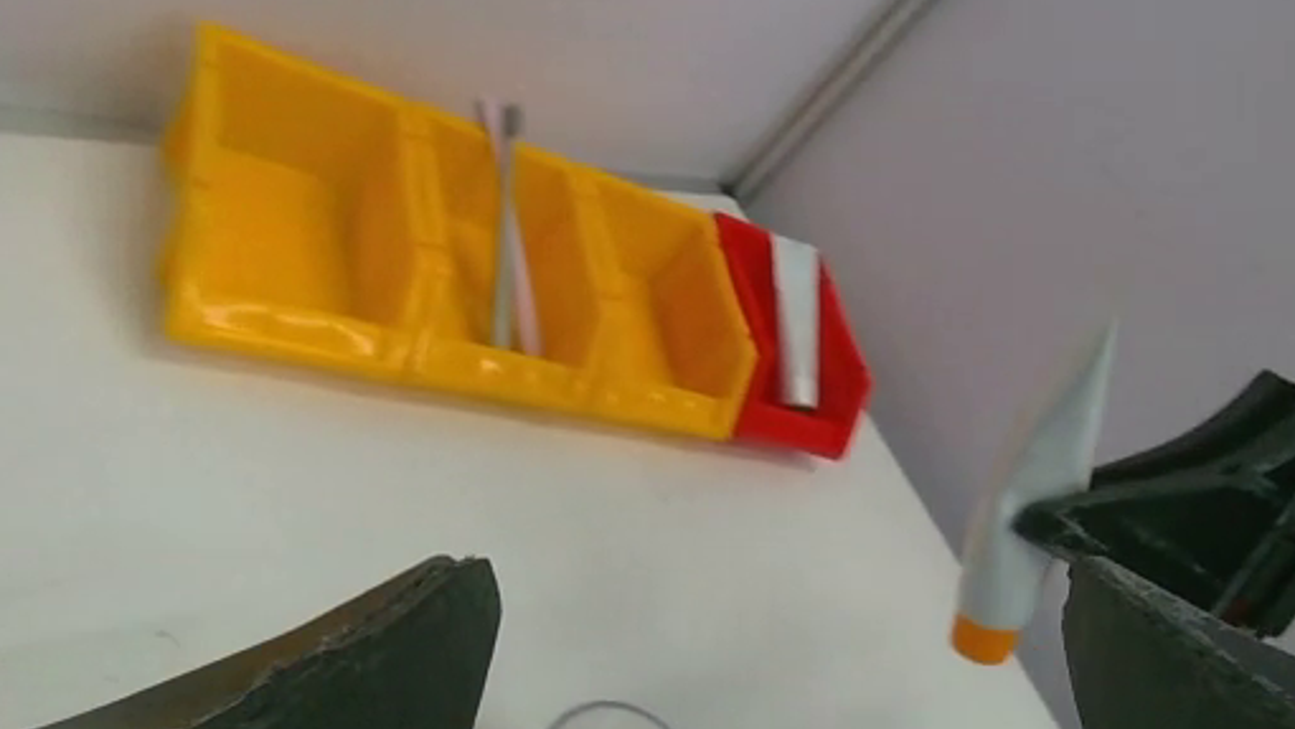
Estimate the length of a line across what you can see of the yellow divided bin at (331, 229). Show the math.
Real span ≈ 36.6 cm
Edges: (174, 176), (752, 345)
Span in pixels = √((752 − 174)² + (345 − 176)²) = 602 px
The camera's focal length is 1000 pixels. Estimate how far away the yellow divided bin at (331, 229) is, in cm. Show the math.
Depth = focal length × real span ÷ span in pixels = 1000 × 36.6 ÷ 602 = 60.8 cm
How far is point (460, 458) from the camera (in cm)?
59.1
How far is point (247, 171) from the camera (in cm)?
59.4
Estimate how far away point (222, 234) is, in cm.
55.7
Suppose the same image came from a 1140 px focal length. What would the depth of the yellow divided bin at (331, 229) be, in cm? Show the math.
Depth = focal length × real span ÷ span in pixels = 1140 × 36.6 ÷ 602 = 69.3 cm
